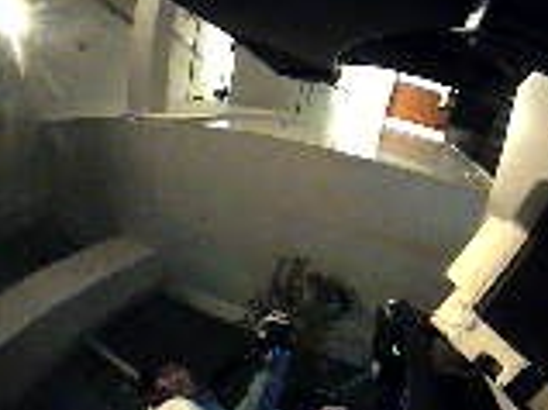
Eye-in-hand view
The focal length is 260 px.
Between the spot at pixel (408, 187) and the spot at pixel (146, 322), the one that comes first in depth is the spot at pixel (408, 187).
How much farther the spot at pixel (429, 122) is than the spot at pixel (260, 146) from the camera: 6.9 feet.
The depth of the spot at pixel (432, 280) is 5.5 feet.
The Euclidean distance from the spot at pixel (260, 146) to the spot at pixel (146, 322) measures 7.2 feet.
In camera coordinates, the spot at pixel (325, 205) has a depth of 6.4 feet.
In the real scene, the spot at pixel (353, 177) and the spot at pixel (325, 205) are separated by 1.0 feet, point to point.
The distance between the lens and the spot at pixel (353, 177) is 5.9 feet.
